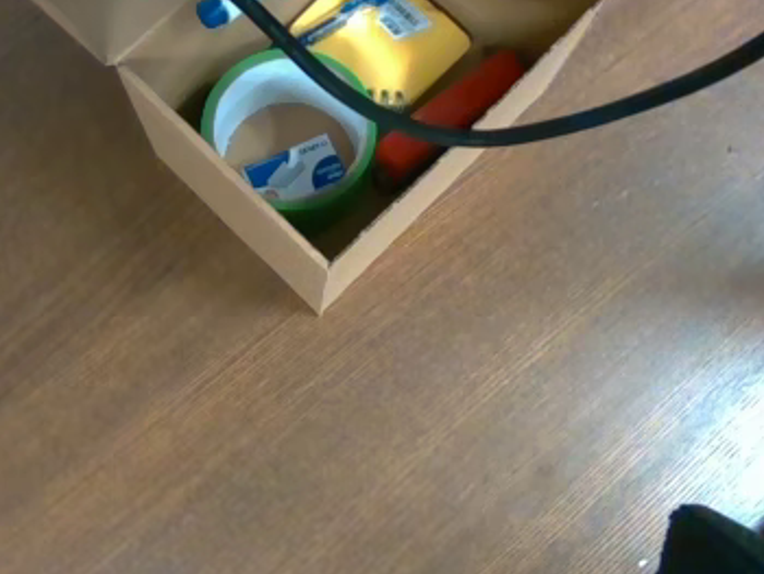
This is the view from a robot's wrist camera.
Which vertical direction in the image takes the gripper toward the yellow block at pixel (398, 42), down or up? Answer: up
In the picture, is the green tape roll at pixel (263, 84) further left or further right than the yellow block at pixel (398, 42)? Answer: left
